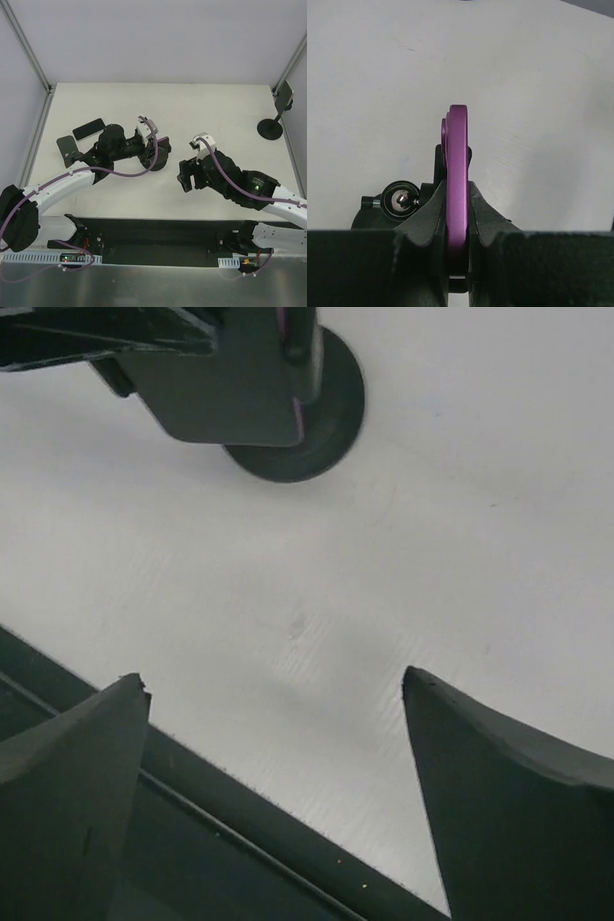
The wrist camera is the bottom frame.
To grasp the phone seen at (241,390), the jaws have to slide left.
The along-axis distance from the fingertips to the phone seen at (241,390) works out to 12.7 centimeters.
